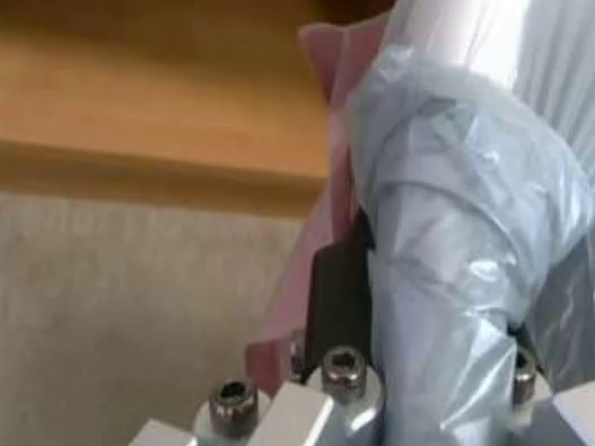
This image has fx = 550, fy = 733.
Operator: Tell me how far into the scene the point at [131, 72] sits, measured from the camera.
Robot: 48.8 centimeters.
Operator: Is the point at [111, 124] nearer than 21 centimeters to the camera or not? (Y/N)
Robot: N.
Operator: does the point at [285, 71] sit further than 70 centimeters away from the lens
(Y/N)
Robot: N.
Operator: From this vantage point, how far off is the point at [261, 157]?
Robot: 47.9 centimeters.
Operator: Give an estimate of the distance between the point at [261, 157] and the point at [131, 72].
Robot: 12.3 centimeters.
